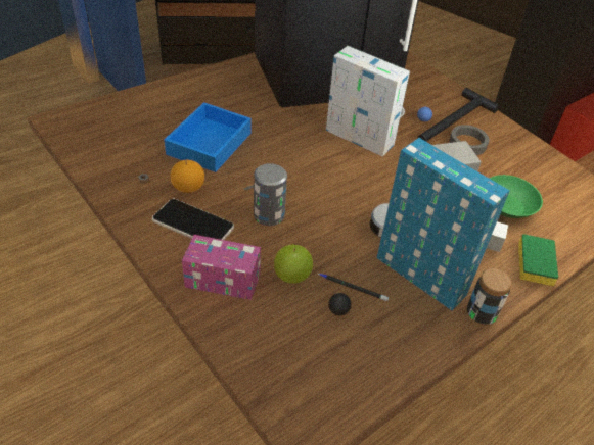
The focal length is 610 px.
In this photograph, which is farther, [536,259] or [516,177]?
[516,177]

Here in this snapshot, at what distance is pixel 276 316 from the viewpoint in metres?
1.127

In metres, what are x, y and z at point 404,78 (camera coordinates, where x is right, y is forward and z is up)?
(0.242, 1.355, 0.327)

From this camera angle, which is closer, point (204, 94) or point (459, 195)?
point (459, 195)

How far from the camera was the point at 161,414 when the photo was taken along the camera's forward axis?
192.2 cm

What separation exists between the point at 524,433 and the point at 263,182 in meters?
1.324

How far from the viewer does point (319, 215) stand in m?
1.321

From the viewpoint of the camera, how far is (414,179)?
1052 millimetres

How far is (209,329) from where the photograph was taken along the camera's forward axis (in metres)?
1.102

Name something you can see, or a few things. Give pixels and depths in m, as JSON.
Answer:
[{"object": "tray", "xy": [209, 137], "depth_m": 1.486}, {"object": "ball", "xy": [339, 304], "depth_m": 1.106}, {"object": "hammer", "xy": [460, 113], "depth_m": 1.595}, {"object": "phone", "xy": [191, 220], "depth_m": 1.278}]

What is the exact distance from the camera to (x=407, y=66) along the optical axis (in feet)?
5.878

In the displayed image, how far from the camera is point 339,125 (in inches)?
59.14

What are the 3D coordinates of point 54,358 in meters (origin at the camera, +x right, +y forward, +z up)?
(-0.780, 2.046, -0.442)

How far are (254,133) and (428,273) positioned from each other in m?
0.602

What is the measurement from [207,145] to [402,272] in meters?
0.570

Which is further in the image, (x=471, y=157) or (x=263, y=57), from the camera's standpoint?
(x=263, y=57)

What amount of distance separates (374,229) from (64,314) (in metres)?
1.341

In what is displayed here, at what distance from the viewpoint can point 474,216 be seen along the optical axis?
0.994 metres
